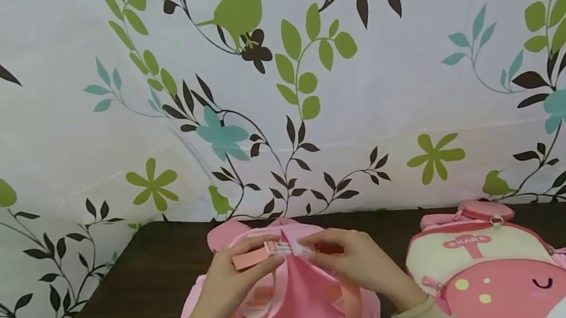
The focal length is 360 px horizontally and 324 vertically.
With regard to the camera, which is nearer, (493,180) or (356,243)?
(356,243)

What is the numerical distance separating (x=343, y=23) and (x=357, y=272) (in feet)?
1.153

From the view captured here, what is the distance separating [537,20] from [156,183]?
686 mm

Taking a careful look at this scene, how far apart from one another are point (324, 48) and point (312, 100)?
87 millimetres

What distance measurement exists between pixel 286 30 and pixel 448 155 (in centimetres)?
36.5

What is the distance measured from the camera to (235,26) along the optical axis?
49.1cm

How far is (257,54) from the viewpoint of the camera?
512mm

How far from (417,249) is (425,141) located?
20.6 centimetres

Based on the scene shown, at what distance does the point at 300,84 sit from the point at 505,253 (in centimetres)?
44.1

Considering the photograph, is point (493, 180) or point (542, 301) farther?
point (493, 180)

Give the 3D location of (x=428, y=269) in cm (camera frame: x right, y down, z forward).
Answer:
(23.1, 19.5, 54.1)

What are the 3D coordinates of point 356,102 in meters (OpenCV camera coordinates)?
(0.113, -0.094, 0.543)

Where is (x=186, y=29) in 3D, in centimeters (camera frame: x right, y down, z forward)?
(-13.0, -19.6, 51.1)

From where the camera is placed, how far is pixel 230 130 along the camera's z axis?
622 mm

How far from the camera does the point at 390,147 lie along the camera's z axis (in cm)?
60.2

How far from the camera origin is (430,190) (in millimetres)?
684

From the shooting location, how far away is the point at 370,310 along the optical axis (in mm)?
493

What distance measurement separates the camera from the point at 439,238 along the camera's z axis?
60.2 cm

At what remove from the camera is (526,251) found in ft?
1.741

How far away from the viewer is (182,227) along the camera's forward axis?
0.851m

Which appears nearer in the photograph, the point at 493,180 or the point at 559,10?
the point at 559,10
